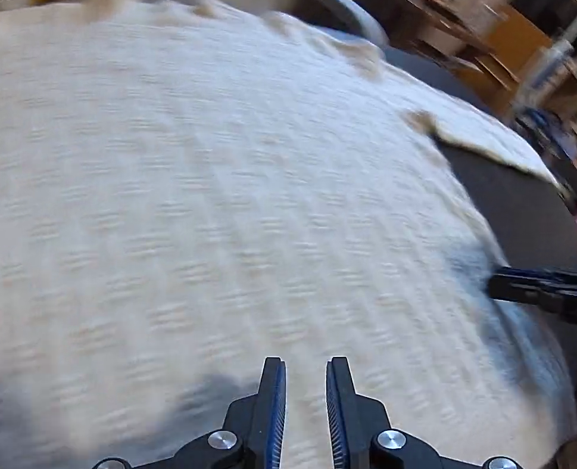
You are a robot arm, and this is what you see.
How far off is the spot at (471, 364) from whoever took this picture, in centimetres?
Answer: 19.3cm
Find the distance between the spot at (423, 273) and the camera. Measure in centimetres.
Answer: 22.2cm
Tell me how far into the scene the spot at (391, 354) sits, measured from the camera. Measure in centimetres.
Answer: 17.5cm
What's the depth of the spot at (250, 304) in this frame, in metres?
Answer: 0.163m
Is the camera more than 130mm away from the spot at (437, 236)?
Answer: Yes
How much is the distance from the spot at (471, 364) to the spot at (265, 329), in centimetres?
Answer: 13.2cm
